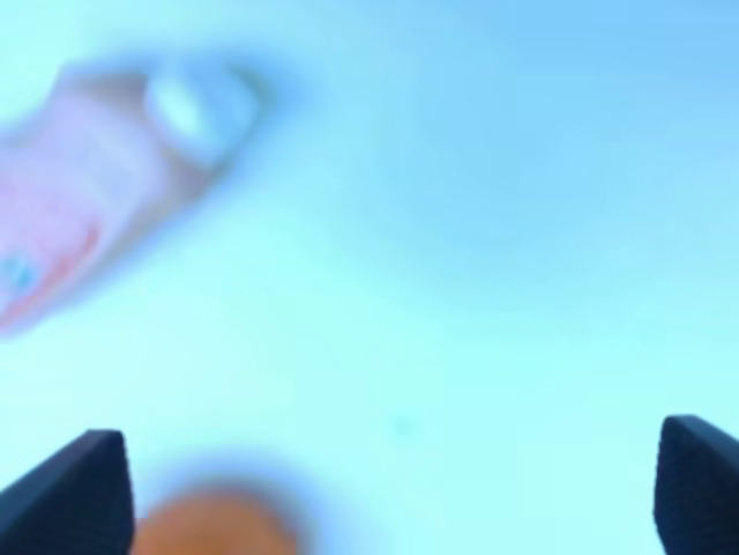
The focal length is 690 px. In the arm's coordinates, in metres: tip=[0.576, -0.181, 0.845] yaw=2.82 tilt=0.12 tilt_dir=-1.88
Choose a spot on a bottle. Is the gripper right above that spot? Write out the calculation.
Bottle: pixel (124, 147)
Going straight down, the gripper lands at: (382, 286)
Gap right in the image ≈ -0.081 m
Gap up in the image ≈ 0.045 m
Image right, in the arm's axes = (cos(yaw), sin(yaw)) = (cos(2.82), sin(2.82)) = (-0.949, 0.316)
Image up, in the arm's axes = (-sin(yaw), cos(yaw)) = (-0.316, -0.949)
Move = gap right × image right + gap up × image up = -0.081 × (-0.949, 0.316) + 0.045 × (-0.316, -0.949) = (0.063, -0.068) m
Goal = tip + move = (0.576, -0.181) + (0.063, -0.068) = (0.639, -0.249) m
Length of the move = √(0.063² + (-0.068)²) = 0.093 m
Lined up (within 0.02 m)? 0.093 ≥ 0.02, so no
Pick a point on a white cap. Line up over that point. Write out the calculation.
White cap: pixel (203, 106)
Going straight down, the gripper lands at: (382, 286)
Gap right in the image ≈ -0.055 m
Gap up in the image ≈ 0.057 m
Image right, in the arm's axes = (cos(yaw), sin(yaw)) = (cos(2.82), sin(2.82)) = (-0.949, 0.316)
Image up, in the arm's axes = (-sin(yaw), cos(yaw)) = (-0.316, -0.949)
Move = gap right × image right + gap up × image up = -0.055 × (-0.949, 0.316) + 0.057 × (-0.316, -0.949) = (0.034, -0.071) m
Goal = tip + move = (0.576, -0.181) + (0.034, -0.071) = (0.610, -0.252) m
Length of the move = √(0.034² + (-0.071)²) = 0.079 m
Lined up to begin with (within 0.02 m)? 0.079 ≥ 0.02, so no
